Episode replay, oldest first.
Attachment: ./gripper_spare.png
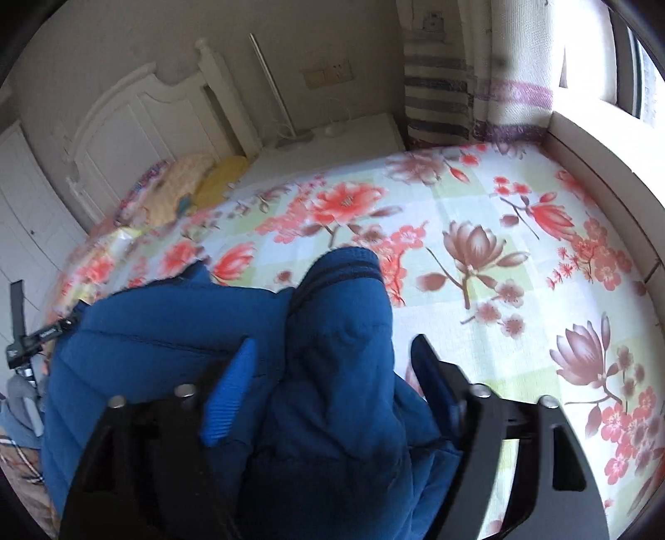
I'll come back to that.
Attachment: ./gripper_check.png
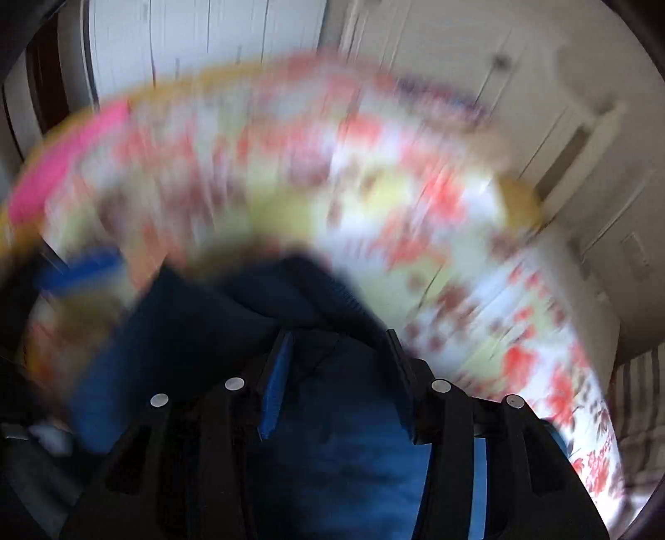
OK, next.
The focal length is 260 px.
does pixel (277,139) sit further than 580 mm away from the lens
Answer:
No
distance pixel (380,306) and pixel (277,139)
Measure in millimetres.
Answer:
212 mm
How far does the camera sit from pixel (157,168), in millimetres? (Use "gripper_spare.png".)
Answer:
800 mm
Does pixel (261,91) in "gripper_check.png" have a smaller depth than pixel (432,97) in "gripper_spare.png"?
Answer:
Yes
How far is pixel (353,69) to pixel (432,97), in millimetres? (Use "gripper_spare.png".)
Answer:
390 mm
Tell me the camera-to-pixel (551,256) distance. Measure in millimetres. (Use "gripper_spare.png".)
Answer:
146 mm
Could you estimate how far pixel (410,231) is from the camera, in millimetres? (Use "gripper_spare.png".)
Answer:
203 mm
